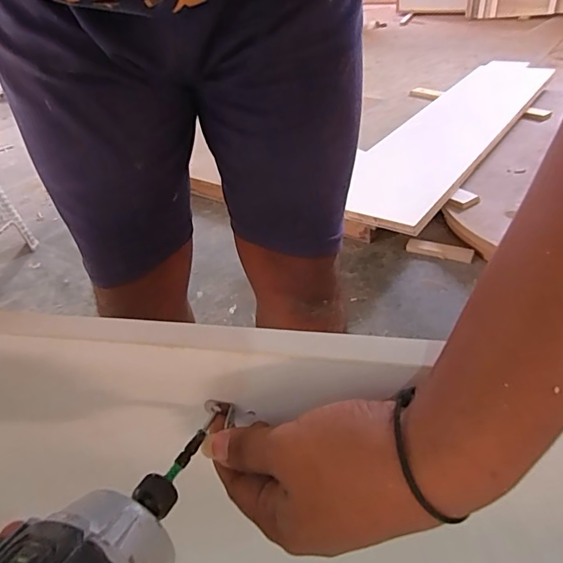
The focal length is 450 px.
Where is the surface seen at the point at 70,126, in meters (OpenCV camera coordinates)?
(-0.186, -0.137, 0.398)

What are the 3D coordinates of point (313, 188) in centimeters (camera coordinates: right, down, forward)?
(3.1, -8.9, 43.0)

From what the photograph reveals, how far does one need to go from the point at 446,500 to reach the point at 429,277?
1053 mm

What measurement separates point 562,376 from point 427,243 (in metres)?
1.154

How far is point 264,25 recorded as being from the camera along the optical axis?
371 millimetres

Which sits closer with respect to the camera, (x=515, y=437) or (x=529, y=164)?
(x=515, y=437)

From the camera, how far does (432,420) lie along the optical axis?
166mm

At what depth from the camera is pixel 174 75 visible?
0.411 metres

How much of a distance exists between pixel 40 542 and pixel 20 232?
1.511 m

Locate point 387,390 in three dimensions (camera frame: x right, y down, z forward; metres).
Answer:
(0.051, 0.052, 0.217)

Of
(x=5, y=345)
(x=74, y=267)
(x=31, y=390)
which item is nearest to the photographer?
(x=5, y=345)

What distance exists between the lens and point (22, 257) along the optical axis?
4.666 feet

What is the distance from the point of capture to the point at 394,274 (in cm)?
119.8

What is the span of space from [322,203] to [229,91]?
13.2 cm

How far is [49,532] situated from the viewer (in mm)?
160

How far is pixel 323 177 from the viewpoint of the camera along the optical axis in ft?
1.417

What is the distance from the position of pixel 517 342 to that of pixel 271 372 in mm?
115

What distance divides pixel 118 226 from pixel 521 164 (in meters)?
1.448

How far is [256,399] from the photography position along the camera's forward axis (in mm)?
244

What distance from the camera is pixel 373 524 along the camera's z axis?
0.169 m

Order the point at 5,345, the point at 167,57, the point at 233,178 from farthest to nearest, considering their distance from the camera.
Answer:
the point at 233,178 > the point at 167,57 > the point at 5,345

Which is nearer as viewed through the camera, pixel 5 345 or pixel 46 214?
pixel 5 345

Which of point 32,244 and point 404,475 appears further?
point 32,244
